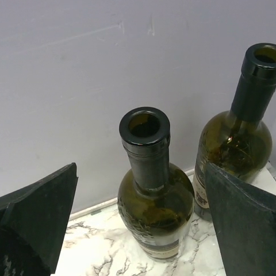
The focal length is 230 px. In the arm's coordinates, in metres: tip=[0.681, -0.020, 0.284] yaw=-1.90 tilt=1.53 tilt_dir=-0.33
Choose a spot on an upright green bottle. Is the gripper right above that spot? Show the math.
Upright green bottle: at (155, 213)
Where the gripper would land: (139, 168)
Error right in the image: about 0.005 m
Error up in the image: about -0.009 m
Image right, in the arm's axes = (cos(yaw), sin(yaw)) = (cos(-1.90), sin(-1.90)) = (-0.323, -0.946)
Image up, in the arm's axes = (-sin(yaw), cos(yaw)) = (0.946, -0.323)
Move = error right * image right + error up * image up = 0.005 * (-0.323, -0.946) + (-0.009) * (0.946, -0.323) = (-0.010, -0.002) m
Target = tip + move = (0.681, -0.020) + (-0.010, -0.002) = (0.671, -0.022) m
Distance to move = sqrt((-0.010)^2 + (-0.002)^2) = 0.010 m
Lined up (within 0.02 m)? 0.010 < 0.02, so yes
